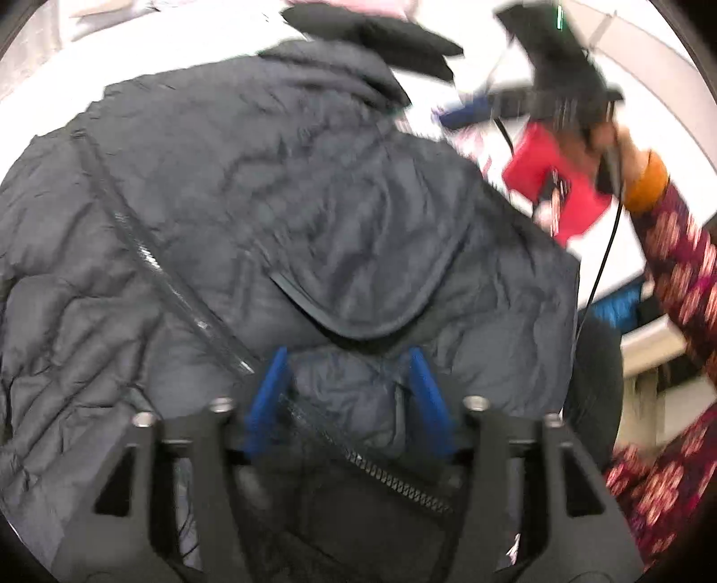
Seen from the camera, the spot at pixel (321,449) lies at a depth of 11.7 cm.
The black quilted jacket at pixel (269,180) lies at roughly 19.0 cm from the camera.
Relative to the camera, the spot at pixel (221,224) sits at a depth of 16.4 cm.
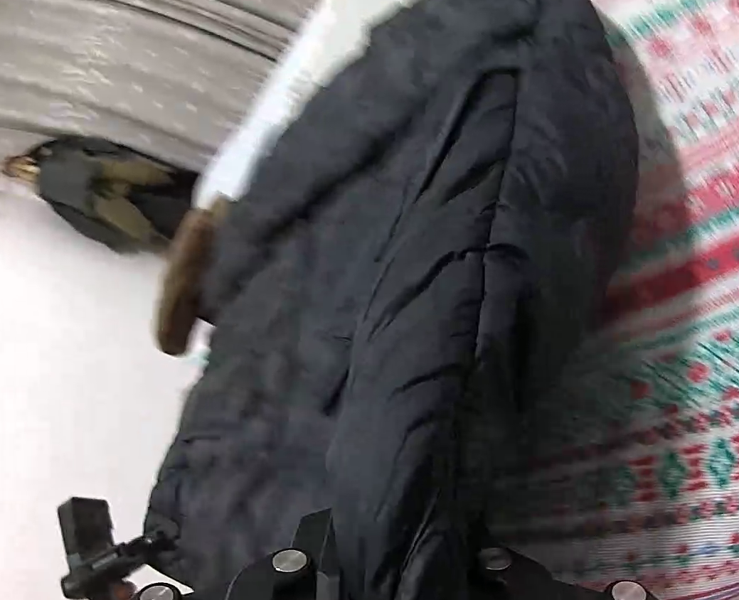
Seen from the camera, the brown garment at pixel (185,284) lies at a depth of 75.5 cm.
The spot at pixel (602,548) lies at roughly 12.2 cm from the camera.
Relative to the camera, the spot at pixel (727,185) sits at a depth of 12.3 cm.
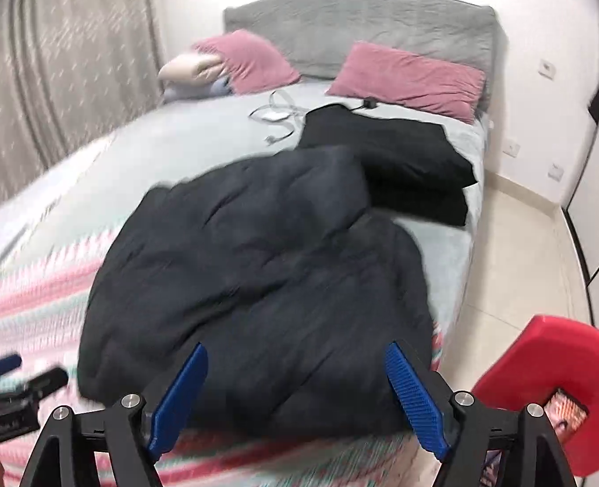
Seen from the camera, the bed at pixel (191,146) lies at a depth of 75.1 cm.
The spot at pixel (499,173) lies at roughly 118.0 cm from the camera.
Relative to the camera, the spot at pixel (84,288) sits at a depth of 33.8 cm.
